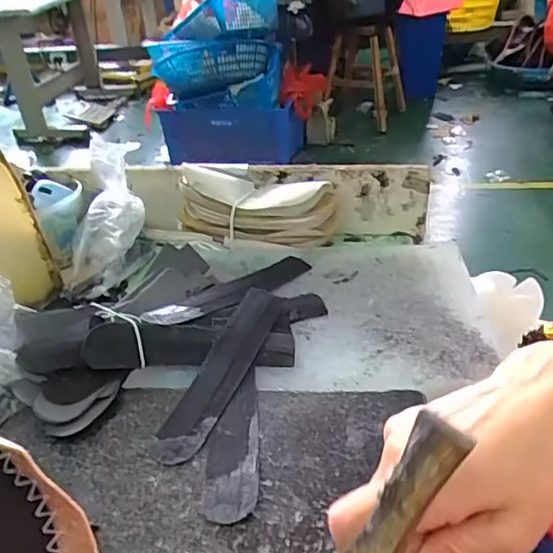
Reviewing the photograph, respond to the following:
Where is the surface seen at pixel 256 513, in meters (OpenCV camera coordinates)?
(-0.012, 0.144, 0.333)

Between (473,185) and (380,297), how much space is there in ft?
6.496

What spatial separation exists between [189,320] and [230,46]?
172.3cm

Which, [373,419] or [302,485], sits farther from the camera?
[373,419]

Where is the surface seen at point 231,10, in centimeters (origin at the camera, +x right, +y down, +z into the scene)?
(-15.5, -92.9, 191.3)

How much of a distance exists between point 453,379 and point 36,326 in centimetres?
32.6

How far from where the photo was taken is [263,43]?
205.0cm

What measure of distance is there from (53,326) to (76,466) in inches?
4.62

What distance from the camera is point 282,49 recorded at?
2.219 metres

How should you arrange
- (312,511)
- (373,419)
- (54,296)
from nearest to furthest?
(312,511) < (373,419) < (54,296)

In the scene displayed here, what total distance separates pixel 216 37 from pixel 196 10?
11.2cm

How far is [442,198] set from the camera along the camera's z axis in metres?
2.286

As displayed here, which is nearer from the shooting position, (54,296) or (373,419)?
(373,419)

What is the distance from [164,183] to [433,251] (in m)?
0.308

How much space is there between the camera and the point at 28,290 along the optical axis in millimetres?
551

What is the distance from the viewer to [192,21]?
1965 millimetres

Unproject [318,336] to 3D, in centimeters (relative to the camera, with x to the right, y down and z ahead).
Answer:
(3.5, 5.0, 46.3)

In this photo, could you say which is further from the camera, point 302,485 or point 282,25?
point 282,25

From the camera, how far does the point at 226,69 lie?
2.017m

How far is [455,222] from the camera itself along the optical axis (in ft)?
6.745

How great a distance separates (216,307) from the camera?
0.474 metres

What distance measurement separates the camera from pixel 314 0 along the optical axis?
2155 mm

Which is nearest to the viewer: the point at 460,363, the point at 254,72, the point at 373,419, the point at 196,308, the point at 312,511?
the point at 312,511
